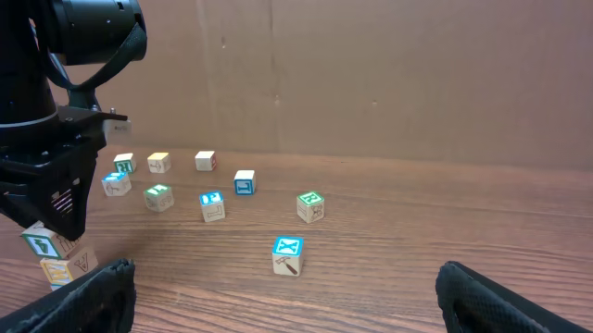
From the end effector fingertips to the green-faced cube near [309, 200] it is 12.8 inches.
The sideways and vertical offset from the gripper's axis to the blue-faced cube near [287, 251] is 0.3 inches to the left and 5.8 inches down.
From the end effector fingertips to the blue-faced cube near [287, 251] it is 9.4 inches.
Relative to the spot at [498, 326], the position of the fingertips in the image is higher.
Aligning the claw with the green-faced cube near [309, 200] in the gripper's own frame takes 0.8 inches to the right and 5.8 inches down.
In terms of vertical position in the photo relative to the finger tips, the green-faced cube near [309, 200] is further up.
